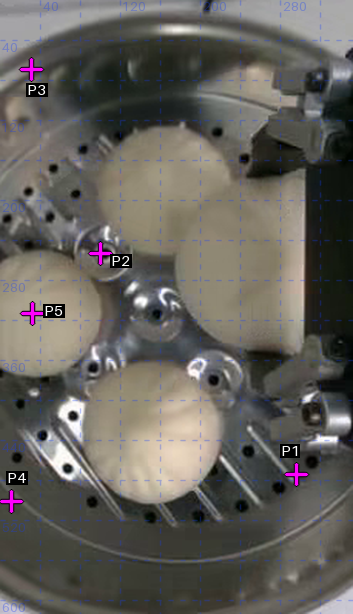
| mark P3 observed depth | 0.256 m |
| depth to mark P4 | 0.304 m |
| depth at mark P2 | 0.314 m |
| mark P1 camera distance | 0.291 m |
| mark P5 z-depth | 0.271 m |
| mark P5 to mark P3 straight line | 0.130 m |
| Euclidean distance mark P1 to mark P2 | 0.173 m |
